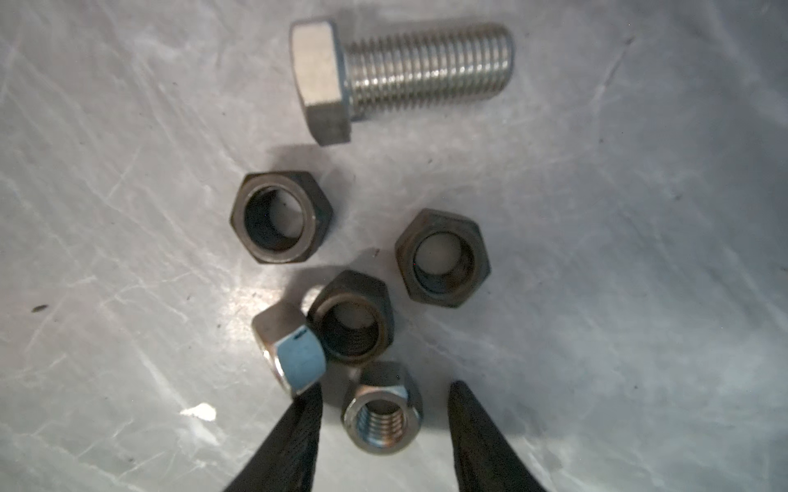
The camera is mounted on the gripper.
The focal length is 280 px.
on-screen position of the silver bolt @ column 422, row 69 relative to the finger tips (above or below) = above
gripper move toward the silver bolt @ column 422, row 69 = right: 1.0cm, up: 9.1cm and forward: 1.0cm
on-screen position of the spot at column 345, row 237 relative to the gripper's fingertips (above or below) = above
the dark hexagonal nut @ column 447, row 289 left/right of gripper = right
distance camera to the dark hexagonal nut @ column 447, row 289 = 7.8cm
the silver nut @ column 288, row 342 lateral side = left
